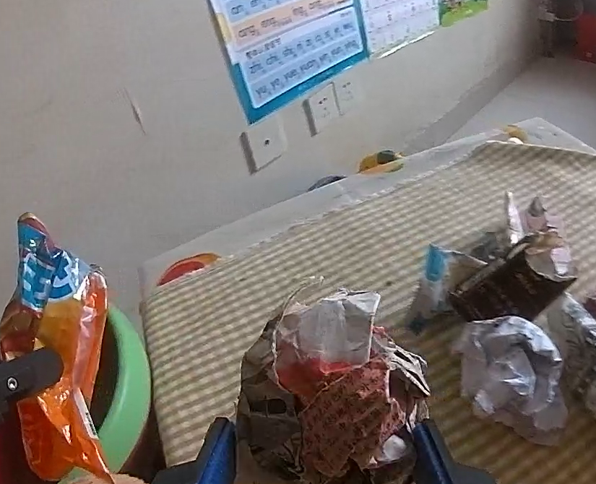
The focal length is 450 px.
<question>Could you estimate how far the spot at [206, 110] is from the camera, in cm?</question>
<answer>73.3 centimetres</answer>
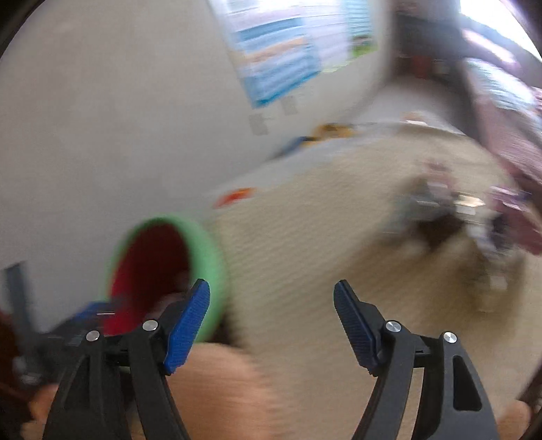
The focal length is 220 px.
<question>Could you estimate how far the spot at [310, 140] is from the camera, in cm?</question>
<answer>79.5 centimetres</answer>
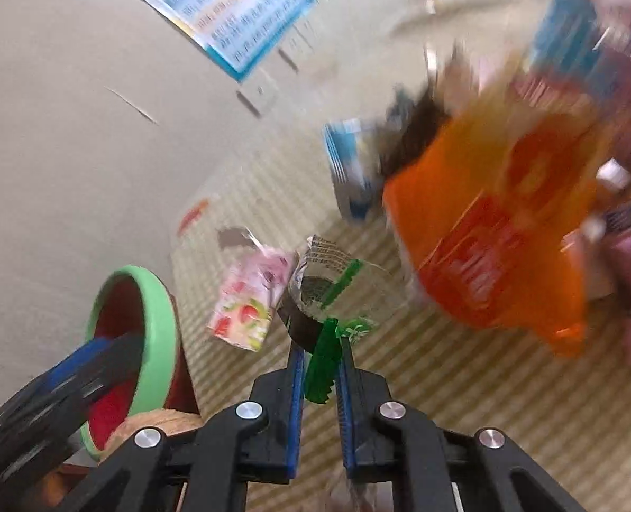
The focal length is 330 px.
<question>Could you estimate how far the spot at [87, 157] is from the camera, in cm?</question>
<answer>47.4 centimetres</answer>
